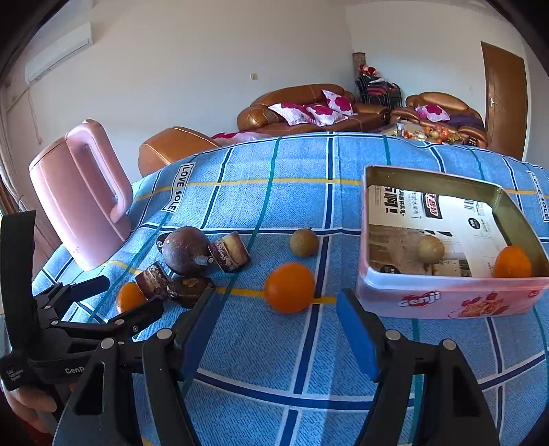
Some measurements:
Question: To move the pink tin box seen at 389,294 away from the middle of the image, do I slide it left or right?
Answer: Right.

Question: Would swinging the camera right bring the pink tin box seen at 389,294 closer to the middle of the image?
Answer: Yes.

